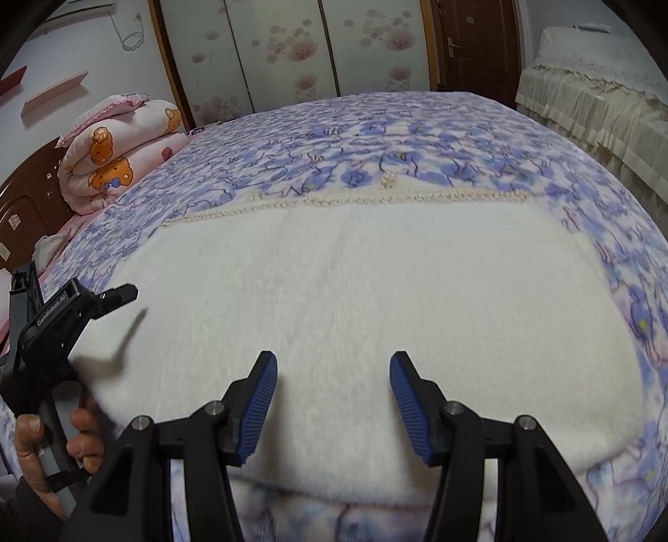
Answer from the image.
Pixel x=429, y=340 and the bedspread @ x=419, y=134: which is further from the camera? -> bedspread @ x=419, y=134
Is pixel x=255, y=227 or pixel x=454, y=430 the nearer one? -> pixel x=454, y=430
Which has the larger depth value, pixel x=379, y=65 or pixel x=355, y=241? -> pixel x=379, y=65
